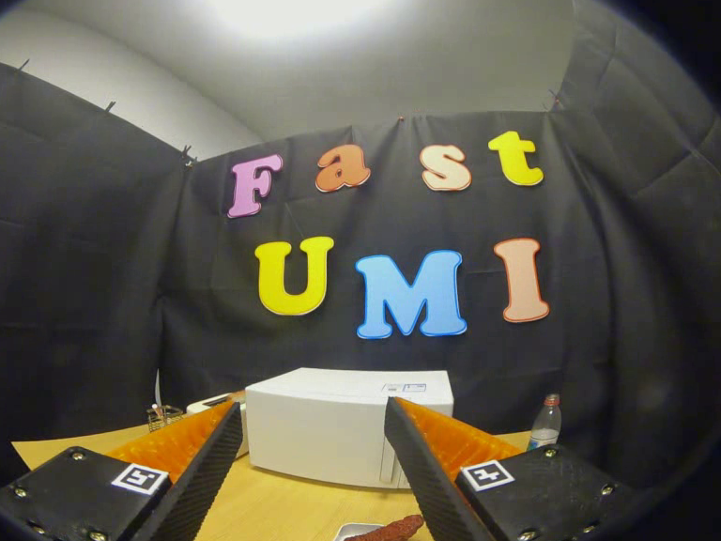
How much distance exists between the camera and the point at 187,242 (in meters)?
1.159

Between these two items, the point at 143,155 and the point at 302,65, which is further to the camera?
the point at 302,65

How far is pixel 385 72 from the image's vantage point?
195.4 cm

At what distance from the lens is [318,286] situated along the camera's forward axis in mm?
999

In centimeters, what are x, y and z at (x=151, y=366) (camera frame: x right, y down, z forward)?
(-81.8, 44.0, 96.1)

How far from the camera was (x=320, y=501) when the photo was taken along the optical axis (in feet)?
1.298

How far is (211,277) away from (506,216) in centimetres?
110.5

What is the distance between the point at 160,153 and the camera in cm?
117.4

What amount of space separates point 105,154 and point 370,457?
1.483m

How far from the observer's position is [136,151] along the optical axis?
1.033 meters

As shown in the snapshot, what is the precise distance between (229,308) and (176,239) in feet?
1.572

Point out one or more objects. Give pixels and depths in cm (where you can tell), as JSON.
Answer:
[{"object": "light wooden desk", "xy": [269, 533]}, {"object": "small wire basket", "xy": [163, 416]}, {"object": "food", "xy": [380, 534]}, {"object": "clear bottle", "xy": [546, 422]}, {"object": "white microwave", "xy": [337, 426], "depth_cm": 46.2}]

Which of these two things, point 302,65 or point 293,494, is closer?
point 293,494

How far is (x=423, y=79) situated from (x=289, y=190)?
183.9 centimetres

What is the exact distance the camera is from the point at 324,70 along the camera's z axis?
6.331 feet

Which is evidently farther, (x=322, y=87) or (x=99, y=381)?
(x=322, y=87)

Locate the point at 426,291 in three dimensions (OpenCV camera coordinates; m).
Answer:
(0.202, 0.072, 0.918)

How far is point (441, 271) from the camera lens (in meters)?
0.927
